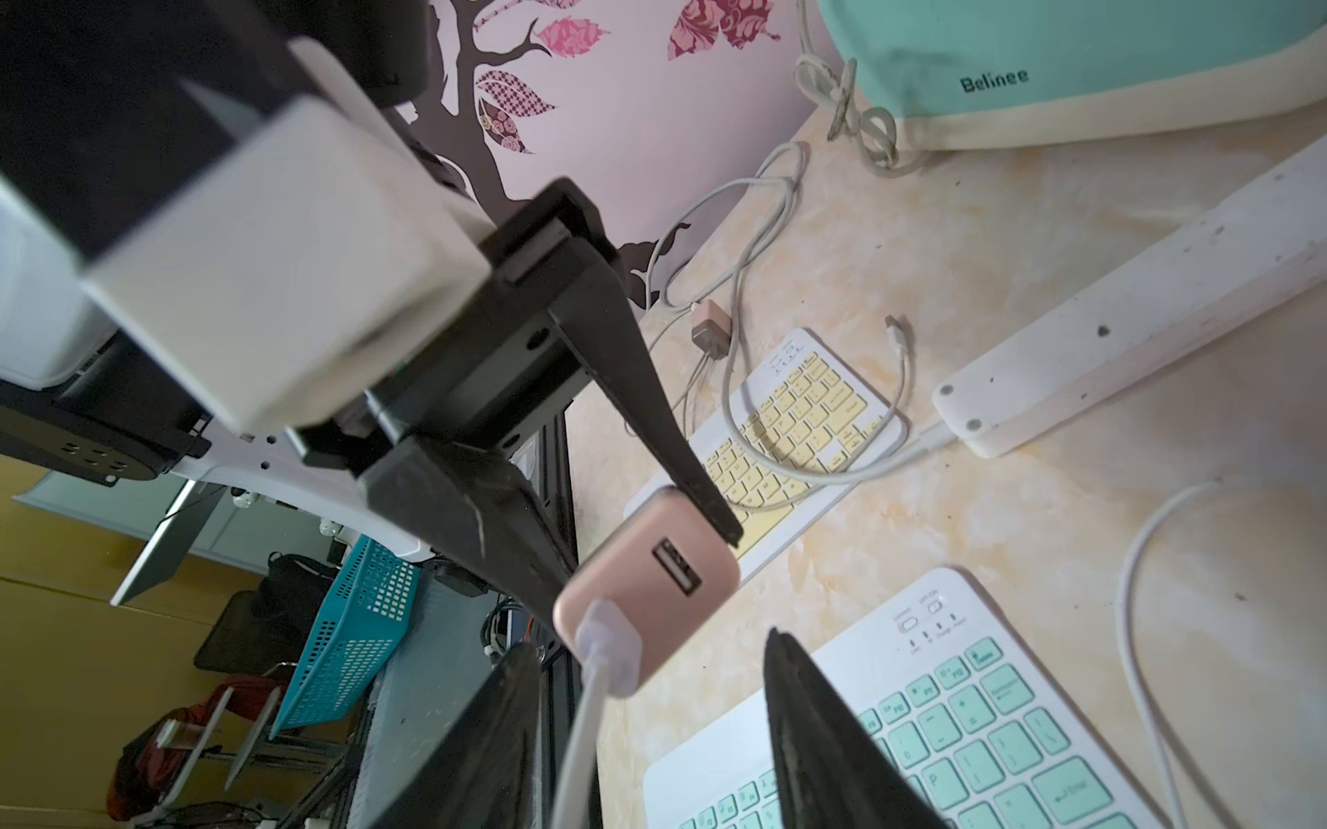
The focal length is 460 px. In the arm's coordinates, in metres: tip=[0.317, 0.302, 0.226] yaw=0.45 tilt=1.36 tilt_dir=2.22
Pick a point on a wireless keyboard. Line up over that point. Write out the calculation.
Wireless keyboard: at (965, 715)
Where the gripper would land: (650, 663)
Offset right in the image ≈ 0.005 m
Offset up in the image ≈ 0.030 m (measured parallel to the ground, though from here the point appears below the landing spot)
Image right, in the arm's axes = (cos(yaw), sin(yaw)) = (cos(0.45), sin(0.45)) = (0.900, 0.435)
Image up, in the arm's axes = (-sin(yaw), cos(yaw)) = (-0.435, 0.900)
Move = offset right × image right + offset up × image up = 0.005 × (0.900, 0.435) + 0.030 × (-0.435, 0.900) = (-0.009, 0.029) m
Target = tip + move = (0.317, 0.302) + (-0.009, 0.029) = (0.308, 0.331) m
Distance to move = √((-0.009)² + 0.029²) = 0.030 m
Lined up before the move (within 0.02 m)? 0.030 ≥ 0.02, so no
